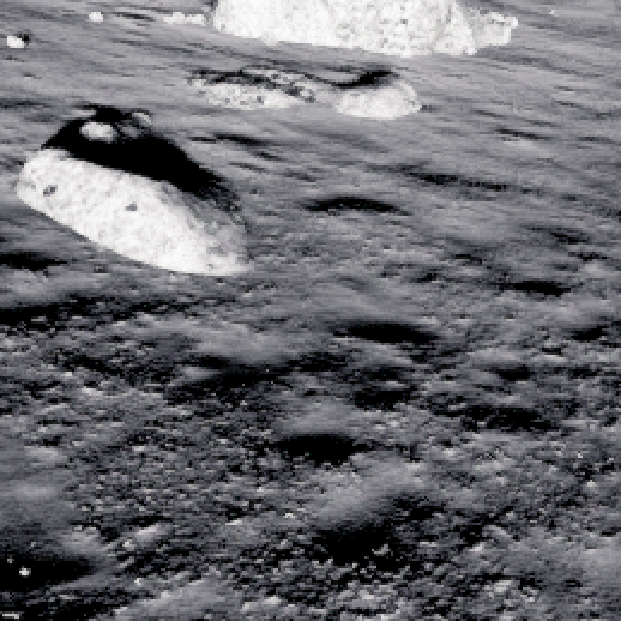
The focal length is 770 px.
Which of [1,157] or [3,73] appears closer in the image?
[1,157]

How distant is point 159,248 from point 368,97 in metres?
6.91

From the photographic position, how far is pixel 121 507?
235 inches

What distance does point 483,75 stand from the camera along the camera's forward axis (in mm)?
18036

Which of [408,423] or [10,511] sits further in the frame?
[408,423]

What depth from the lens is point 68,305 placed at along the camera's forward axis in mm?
8180

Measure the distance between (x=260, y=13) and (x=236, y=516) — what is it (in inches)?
547

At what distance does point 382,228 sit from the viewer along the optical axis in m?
10.3

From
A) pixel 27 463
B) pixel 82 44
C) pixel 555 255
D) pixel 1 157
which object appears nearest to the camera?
pixel 27 463

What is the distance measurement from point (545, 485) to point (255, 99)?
9.65 metres

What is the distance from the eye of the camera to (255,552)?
564 centimetres

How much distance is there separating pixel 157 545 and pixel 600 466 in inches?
144

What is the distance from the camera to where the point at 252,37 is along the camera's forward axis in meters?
17.5

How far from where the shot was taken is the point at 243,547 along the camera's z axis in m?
5.67

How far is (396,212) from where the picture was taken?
35.3 feet

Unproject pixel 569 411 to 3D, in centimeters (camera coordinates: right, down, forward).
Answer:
(253, 97, 719)

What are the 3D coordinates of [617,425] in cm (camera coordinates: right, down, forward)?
(296, 110, 704)

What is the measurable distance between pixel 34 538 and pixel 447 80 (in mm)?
14164

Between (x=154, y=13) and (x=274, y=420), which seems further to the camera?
(x=154, y=13)

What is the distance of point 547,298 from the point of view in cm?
904

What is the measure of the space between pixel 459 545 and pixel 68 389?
11.6 ft

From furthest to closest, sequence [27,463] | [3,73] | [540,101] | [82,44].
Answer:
[540,101]
[82,44]
[3,73]
[27,463]

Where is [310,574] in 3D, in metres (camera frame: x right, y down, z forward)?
(0.06, 1.77, 5.49)
